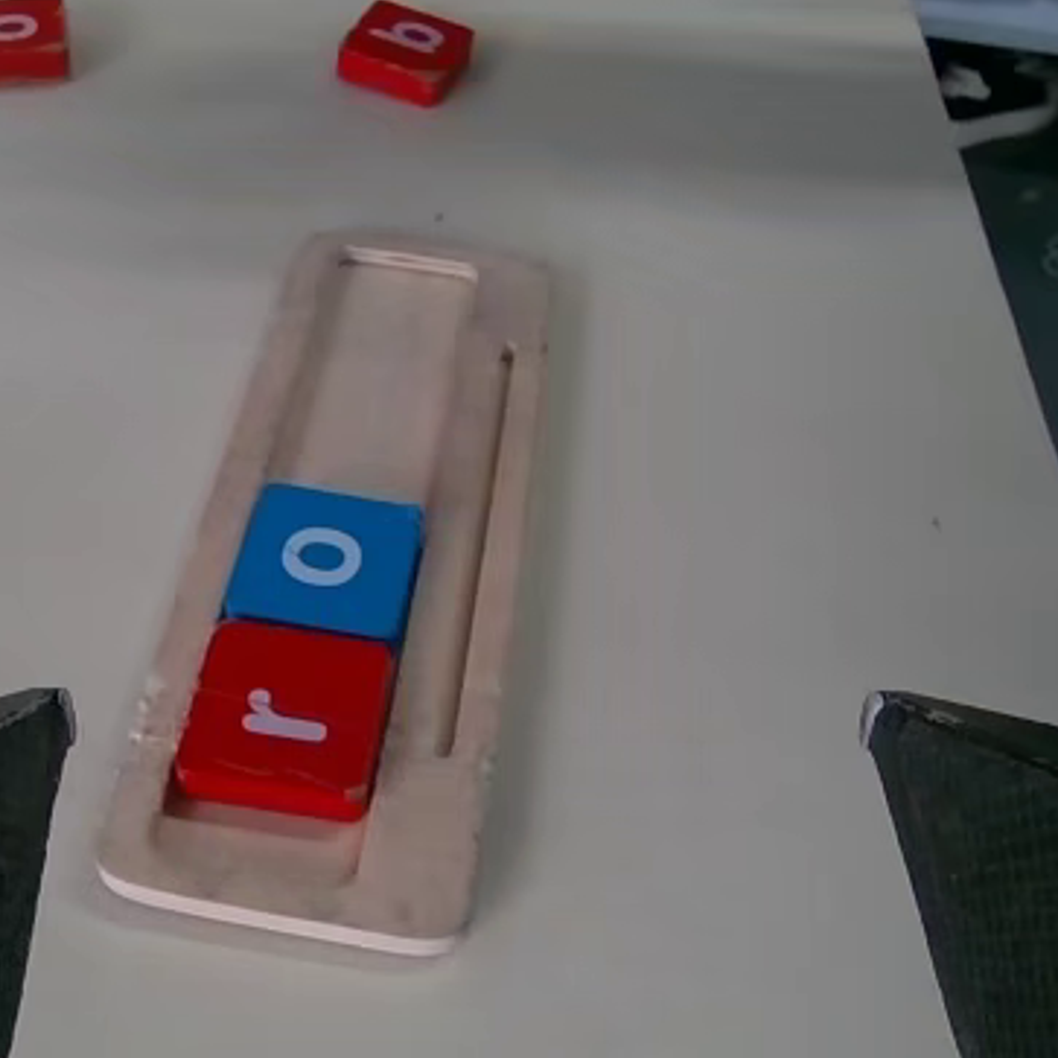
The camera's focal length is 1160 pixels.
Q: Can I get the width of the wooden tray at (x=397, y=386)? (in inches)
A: 2 inches.
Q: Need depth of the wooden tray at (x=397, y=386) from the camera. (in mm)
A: 240 millimeters.
